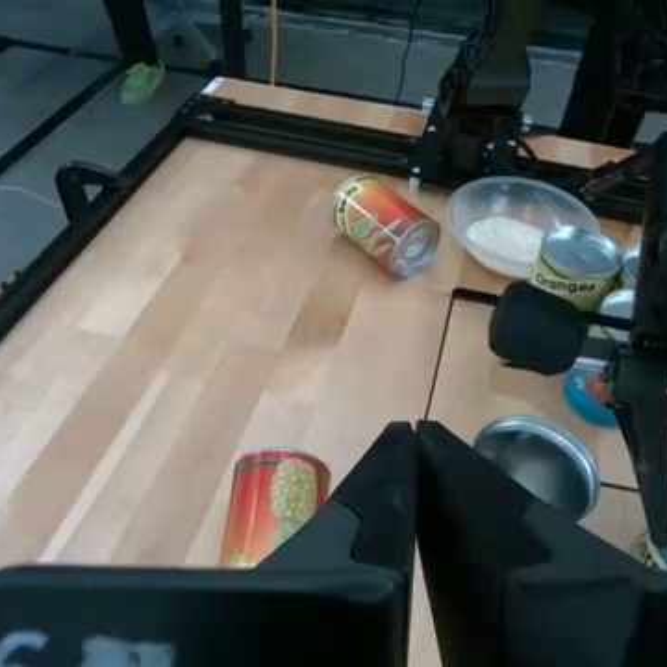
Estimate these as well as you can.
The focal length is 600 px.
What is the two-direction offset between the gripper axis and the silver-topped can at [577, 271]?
17.4cm to the right and 6.1cm down
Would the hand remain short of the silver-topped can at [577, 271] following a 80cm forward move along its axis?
No
